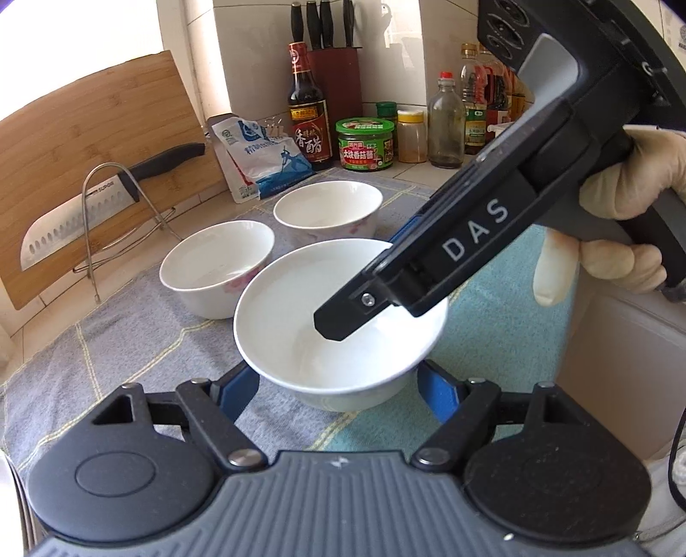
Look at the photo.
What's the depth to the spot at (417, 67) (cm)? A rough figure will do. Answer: Roughly 47 cm from the viewpoint.
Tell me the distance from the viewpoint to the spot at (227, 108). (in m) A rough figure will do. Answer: 0.49 m or so.
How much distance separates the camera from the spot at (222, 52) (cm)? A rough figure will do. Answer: I'd estimate 42 cm.
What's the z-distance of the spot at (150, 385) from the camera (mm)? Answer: The depth is 219 mm.
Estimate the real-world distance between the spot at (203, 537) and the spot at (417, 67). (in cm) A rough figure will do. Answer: It comes to 64 cm.
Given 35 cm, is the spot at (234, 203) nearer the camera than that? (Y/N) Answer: N
